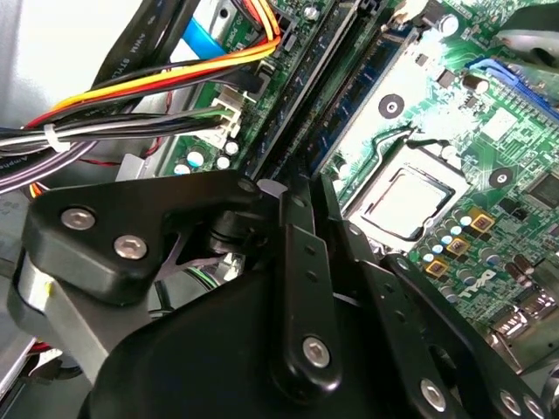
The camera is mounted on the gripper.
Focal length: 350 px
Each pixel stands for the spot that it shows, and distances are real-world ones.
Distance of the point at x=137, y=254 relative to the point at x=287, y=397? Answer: Looks like 4.2 cm.
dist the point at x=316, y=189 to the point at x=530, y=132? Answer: That's roughly 11.3 cm.
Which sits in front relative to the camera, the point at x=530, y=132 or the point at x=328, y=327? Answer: The point at x=328, y=327 is the nearer one.
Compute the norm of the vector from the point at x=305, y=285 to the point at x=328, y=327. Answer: It comes to 1.2 cm.
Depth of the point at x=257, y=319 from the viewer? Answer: About 7.6 cm from the camera.
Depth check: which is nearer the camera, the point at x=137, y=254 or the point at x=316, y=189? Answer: The point at x=137, y=254, by the look of it.
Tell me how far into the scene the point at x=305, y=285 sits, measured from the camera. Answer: 8.2 cm, roughly.
